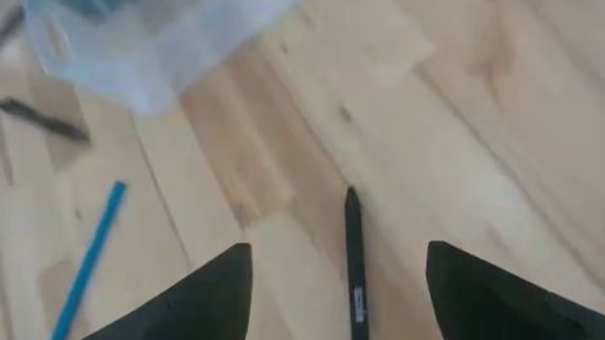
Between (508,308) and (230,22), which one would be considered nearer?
(508,308)

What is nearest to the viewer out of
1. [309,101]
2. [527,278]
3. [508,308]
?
[508,308]

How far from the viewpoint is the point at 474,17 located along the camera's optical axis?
0.884 feet

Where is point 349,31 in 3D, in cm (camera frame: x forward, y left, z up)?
(29.9, -3.3, 9.8)

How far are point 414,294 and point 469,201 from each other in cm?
6.2

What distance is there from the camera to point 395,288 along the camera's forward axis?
235mm

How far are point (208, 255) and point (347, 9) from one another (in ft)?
0.661

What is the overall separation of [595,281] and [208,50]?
30.2 cm

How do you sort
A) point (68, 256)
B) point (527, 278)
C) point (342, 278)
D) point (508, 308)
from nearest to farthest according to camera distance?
point (508, 308) < point (527, 278) < point (342, 278) < point (68, 256)

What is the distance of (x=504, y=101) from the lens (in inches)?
9.70

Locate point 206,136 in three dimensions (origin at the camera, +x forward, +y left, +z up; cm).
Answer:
(31.5, 7.3, 2.5)

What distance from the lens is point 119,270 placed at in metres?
0.305

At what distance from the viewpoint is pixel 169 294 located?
7.5 cm

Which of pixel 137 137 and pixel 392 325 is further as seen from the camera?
pixel 137 137

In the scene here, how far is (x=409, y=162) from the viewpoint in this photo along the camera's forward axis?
25.5cm

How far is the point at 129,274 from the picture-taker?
301 mm

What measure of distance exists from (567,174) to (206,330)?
0.223 metres

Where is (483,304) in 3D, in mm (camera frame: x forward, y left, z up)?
(78, -35, -26)

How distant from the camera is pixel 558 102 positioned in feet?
0.774

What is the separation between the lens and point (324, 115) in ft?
0.936

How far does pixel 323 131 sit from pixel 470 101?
0.094 meters

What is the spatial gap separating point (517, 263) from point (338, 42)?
0.185 meters

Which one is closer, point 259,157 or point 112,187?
point 259,157
